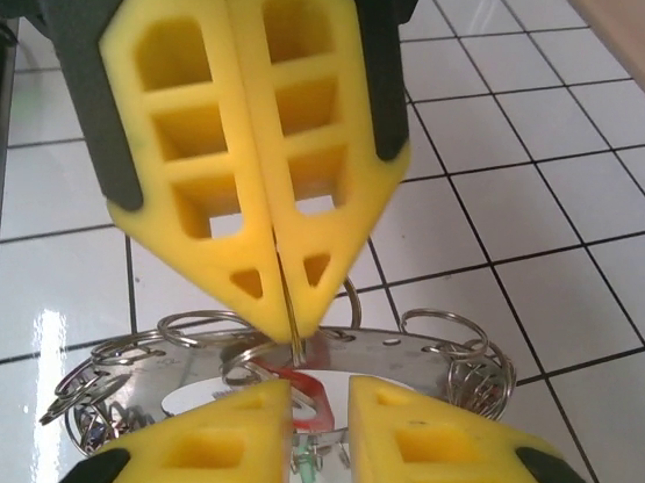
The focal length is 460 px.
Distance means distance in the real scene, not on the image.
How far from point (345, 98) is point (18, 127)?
1.491 ft

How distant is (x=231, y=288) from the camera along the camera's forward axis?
3.07 inches

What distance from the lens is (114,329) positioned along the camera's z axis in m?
0.336

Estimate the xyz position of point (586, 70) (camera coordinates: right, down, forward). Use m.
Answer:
(0.325, -0.212, 0.566)

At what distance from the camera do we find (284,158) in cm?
7.4

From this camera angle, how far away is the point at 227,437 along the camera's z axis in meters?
0.071

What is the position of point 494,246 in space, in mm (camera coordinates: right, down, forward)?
(155, 5, 418)

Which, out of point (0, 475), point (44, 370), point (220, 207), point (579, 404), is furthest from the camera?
point (579, 404)

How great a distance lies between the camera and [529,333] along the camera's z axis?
379 mm

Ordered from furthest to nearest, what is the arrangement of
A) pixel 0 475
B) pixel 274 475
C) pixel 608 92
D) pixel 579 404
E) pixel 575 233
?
pixel 608 92 → pixel 575 233 → pixel 579 404 → pixel 0 475 → pixel 274 475

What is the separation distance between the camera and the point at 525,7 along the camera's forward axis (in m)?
0.618

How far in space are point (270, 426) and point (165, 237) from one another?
34mm

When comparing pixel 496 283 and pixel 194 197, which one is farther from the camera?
pixel 496 283

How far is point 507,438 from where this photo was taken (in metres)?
0.066

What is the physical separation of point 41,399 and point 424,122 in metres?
0.419

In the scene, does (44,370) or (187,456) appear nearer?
(187,456)

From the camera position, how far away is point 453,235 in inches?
16.44

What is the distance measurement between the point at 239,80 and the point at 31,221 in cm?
37.7

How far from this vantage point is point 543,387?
35.8 cm

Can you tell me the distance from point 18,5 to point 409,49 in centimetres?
51.0

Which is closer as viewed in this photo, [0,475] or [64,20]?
[64,20]

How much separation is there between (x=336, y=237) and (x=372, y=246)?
0.325 m

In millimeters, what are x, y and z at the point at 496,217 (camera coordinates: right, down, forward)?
(163, -23, 434)
